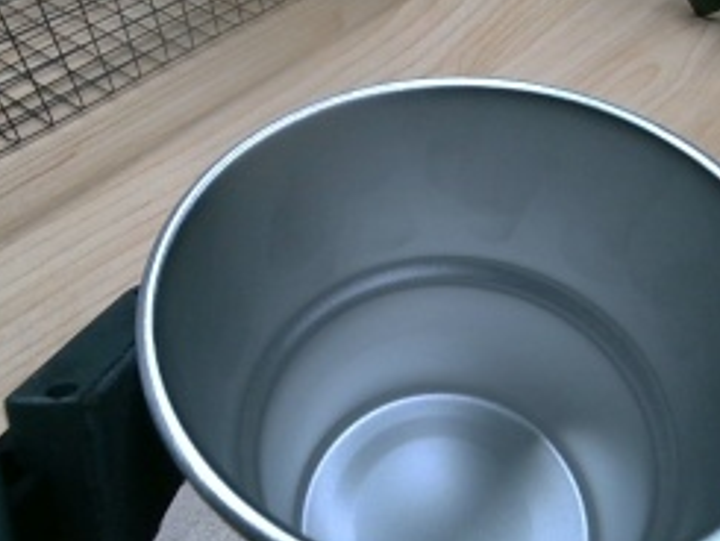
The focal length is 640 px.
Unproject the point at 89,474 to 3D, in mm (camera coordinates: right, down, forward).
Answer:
(-27, 20, 65)

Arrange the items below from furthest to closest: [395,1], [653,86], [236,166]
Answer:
[395,1] → [653,86] → [236,166]

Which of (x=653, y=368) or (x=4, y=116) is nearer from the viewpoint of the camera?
(x=653, y=368)

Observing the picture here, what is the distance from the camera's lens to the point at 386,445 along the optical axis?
0.125 meters

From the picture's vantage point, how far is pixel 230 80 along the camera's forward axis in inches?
10.16

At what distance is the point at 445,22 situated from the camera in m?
0.282

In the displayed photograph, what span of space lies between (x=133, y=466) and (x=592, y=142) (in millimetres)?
70

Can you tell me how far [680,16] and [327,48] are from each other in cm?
15.9

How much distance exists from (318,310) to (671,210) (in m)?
0.053

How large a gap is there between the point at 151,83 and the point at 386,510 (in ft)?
0.673

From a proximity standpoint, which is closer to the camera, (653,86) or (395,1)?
(653,86)

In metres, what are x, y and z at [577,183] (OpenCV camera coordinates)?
(0.031, -0.012, 0.089)

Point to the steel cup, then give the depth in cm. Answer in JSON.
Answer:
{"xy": [483, 345], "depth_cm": 11.4}

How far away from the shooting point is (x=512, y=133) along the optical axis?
8.9 centimetres

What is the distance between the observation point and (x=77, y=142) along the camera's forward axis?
0.771 ft

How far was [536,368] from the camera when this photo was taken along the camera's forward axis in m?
0.111

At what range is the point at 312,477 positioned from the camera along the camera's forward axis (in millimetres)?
118

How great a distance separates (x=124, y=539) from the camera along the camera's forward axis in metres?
0.069
